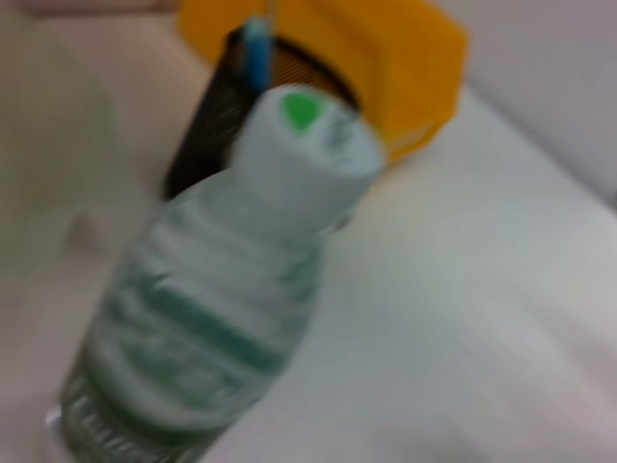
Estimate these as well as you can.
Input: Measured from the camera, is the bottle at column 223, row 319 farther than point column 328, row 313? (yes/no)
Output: No.
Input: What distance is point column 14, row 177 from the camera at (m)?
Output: Approx. 0.298 metres.
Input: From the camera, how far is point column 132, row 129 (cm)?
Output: Approx. 38.5 centimetres.
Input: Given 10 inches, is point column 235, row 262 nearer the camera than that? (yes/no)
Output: Yes.
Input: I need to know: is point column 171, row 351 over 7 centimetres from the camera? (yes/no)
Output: Yes.
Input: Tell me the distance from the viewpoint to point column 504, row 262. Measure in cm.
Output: Approx. 51.1 centimetres.
